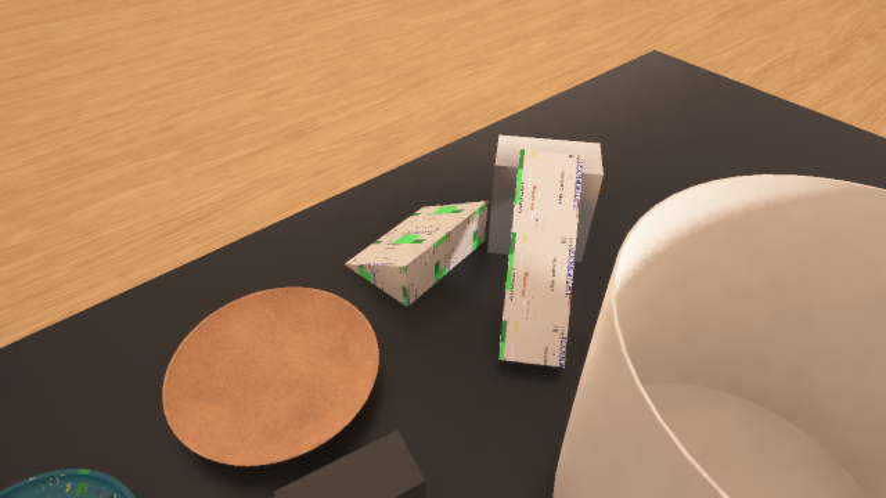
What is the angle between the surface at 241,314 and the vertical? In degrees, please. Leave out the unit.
55
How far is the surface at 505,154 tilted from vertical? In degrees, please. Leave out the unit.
90
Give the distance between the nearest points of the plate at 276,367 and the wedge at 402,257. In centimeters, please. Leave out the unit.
4.2
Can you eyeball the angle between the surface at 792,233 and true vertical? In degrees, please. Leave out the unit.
0
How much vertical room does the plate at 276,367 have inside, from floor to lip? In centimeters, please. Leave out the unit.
1.9
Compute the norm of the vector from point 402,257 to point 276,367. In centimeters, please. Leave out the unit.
14.0
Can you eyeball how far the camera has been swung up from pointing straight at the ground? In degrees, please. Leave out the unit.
47
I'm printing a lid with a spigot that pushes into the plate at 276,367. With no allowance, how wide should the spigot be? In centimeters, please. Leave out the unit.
16.1
